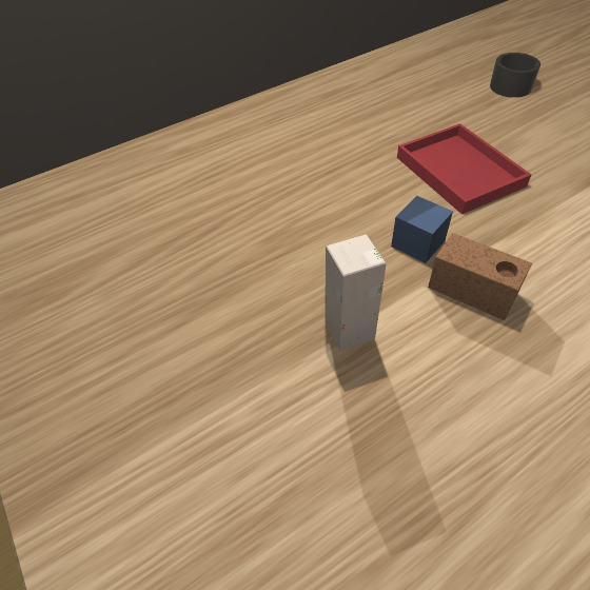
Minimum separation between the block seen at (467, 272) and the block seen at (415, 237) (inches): 0.5
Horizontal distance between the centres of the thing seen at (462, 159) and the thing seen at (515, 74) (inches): 8.0
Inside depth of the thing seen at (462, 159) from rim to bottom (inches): 0.5
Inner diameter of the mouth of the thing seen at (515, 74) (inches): 1.7
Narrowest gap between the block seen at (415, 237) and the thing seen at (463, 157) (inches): 1.7
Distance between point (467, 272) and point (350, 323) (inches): 4.2
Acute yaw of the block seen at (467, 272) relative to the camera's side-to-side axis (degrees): 34
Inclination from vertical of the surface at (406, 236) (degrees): 0
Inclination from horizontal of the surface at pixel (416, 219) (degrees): 1
